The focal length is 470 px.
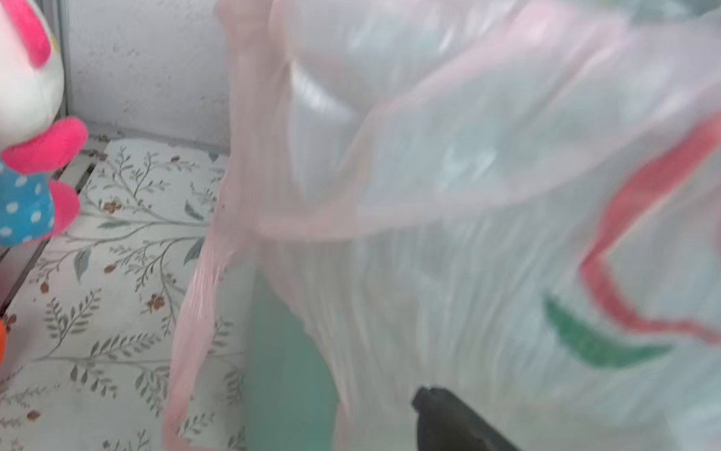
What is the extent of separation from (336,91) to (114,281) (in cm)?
30.7

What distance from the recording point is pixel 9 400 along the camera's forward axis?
0.255 metres

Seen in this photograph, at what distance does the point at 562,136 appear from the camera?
0.088m

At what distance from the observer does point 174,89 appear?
473 millimetres

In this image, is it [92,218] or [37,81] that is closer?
[37,81]

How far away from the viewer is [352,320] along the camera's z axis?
13.4 cm

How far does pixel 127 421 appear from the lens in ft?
0.900

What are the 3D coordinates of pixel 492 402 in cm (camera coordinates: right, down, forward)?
(2.7, 3.6, 12.8)

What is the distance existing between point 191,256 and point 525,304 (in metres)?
0.320

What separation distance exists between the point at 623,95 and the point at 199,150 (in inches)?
17.57

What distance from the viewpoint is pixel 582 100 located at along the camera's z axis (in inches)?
3.28

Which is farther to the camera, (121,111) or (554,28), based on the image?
(121,111)

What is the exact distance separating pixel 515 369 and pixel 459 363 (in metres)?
0.011

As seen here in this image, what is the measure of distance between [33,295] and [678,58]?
36.8 cm

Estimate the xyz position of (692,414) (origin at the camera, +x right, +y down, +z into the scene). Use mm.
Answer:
(51, 28, 105)

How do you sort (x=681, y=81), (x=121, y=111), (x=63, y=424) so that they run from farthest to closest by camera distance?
(x=121, y=111) > (x=63, y=424) > (x=681, y=81)

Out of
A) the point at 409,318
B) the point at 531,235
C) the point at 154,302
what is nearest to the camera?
the point at 531,235

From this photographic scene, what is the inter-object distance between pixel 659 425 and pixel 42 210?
324mm

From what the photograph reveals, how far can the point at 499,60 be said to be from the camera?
0.086 metres

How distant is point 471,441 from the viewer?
9.5 centimetres

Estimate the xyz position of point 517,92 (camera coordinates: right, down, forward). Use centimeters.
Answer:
(2.4, -2.1, 8.7)

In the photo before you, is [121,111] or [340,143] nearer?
[340,143]

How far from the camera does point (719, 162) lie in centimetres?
8.4
